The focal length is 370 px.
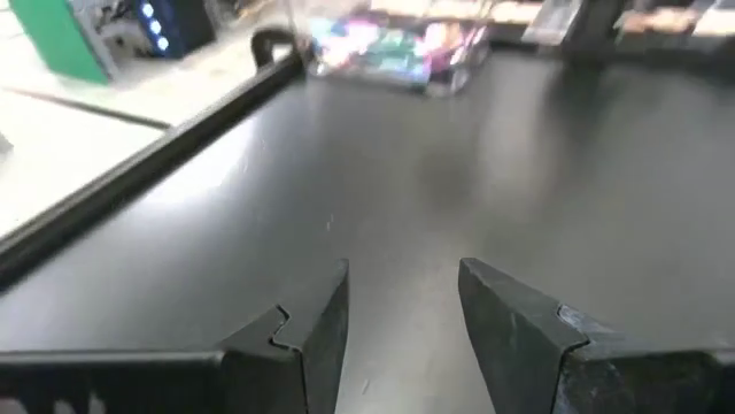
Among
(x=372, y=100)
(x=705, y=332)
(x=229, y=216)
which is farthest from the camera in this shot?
(x=372, y=100)

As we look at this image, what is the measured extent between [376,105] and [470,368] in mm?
310

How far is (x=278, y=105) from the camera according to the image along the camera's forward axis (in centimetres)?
45.4

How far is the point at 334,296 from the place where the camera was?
0.080 metres

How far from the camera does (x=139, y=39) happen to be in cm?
282.1

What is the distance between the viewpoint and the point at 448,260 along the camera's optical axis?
26.0 cm

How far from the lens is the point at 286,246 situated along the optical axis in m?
0.286

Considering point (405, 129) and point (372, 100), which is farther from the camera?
point (372, 100)

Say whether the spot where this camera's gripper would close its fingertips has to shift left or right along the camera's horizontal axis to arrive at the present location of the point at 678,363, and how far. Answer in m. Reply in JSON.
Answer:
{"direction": "right", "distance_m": 0.023}

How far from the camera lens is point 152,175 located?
0.375 meters

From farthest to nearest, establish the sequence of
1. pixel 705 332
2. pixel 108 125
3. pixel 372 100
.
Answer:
pixel 108 125 → pixel 372 100 → pixel 705 332

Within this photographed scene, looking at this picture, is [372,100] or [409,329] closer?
[409,329]

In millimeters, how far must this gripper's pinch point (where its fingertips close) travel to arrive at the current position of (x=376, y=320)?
133

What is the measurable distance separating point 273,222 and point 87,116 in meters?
2.626

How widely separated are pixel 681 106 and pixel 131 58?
11.580ft

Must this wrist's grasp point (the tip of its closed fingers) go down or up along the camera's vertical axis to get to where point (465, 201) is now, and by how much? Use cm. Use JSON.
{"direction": "up", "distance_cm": 2.6}

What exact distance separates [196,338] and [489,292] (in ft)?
0.704

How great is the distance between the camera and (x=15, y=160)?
6.425ft

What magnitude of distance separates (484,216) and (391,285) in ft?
0.310

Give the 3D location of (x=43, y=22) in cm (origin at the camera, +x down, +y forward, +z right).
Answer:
(-123.9, 243.2, -216.3)

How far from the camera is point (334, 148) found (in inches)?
14.79

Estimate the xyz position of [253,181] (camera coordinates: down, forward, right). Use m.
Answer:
(-0.028, 0.351, -0.112)

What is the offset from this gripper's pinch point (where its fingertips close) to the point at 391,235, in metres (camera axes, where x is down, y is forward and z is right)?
(0.000, 0.174, 0.005)

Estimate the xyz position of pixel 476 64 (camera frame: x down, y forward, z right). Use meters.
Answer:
(-0.182, 0.463, 0.131)

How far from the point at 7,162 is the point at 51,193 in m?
0.525

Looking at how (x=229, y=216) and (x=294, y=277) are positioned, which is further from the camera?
(x=229, y=216)

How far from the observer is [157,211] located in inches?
13.11
